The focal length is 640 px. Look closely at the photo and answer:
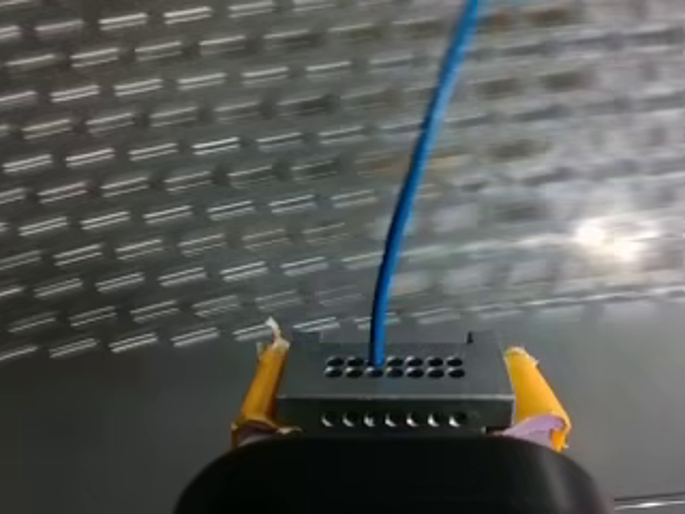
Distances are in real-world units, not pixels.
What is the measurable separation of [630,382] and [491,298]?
2.12 inches

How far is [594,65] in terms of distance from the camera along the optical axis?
200 mm

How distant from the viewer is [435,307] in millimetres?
207

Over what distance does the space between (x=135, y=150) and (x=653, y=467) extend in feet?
0.64

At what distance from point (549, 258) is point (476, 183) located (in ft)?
0.11

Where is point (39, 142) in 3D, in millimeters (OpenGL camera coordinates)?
(-94, 35, -209)

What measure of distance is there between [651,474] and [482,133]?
125 mm

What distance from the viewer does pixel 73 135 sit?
8.19 inches

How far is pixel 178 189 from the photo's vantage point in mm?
208

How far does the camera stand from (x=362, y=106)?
0.20 metres

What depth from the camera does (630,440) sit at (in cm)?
20.6

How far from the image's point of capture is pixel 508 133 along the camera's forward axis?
7.98 inches

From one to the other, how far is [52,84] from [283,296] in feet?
0.32

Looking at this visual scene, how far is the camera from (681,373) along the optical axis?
8.04 inches

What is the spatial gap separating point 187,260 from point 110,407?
0.06 m

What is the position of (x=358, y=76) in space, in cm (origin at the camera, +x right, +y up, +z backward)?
(0.5, 5.6, -20.3)

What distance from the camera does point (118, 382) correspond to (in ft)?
0.70

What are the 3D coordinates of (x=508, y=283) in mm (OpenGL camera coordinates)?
(54, -9, -205)
